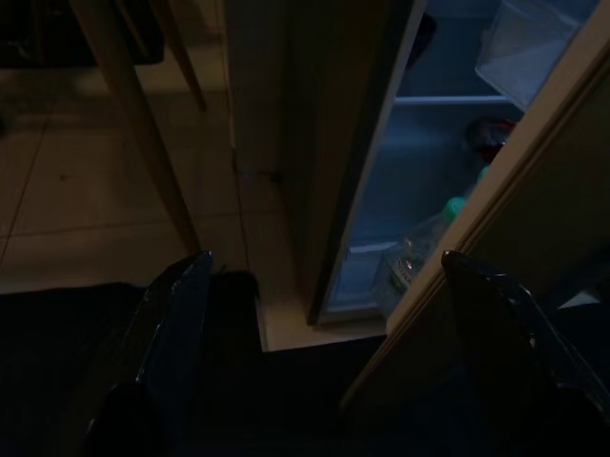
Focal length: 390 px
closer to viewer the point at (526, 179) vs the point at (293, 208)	the point at (526, 179)
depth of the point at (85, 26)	44.6 centimetres
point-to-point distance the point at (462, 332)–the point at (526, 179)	15.3 centimetres
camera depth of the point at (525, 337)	7.2 centimetres
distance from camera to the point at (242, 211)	96.9 centimetres
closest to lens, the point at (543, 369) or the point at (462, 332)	the point at (543, 369)
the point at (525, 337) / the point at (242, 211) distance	92.3 centimetres
